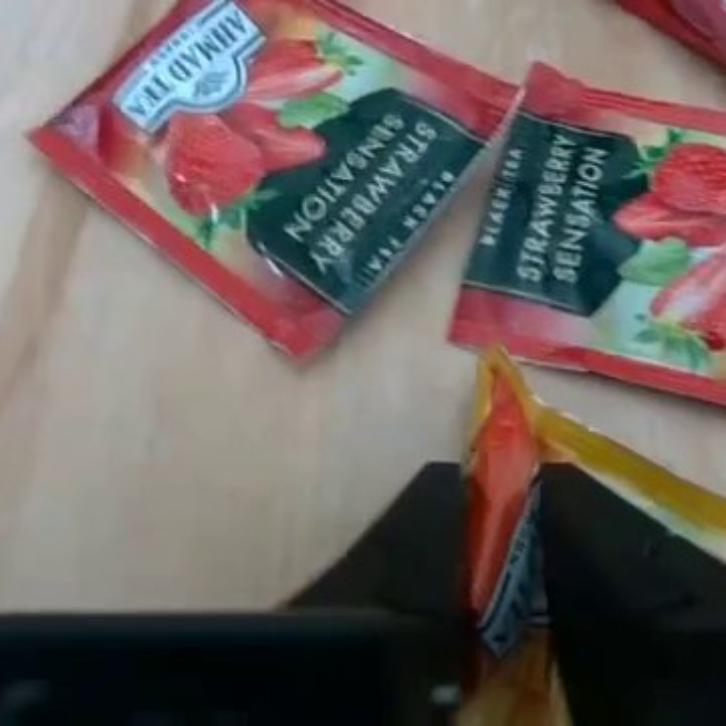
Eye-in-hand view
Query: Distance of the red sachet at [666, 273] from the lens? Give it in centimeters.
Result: 10.2 cm.
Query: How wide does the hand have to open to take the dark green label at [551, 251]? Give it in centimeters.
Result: 2.2 cm.
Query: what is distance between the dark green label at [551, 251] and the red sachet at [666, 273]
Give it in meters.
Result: 0.018 m.
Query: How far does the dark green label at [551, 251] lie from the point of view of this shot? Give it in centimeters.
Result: 10.3 cm.
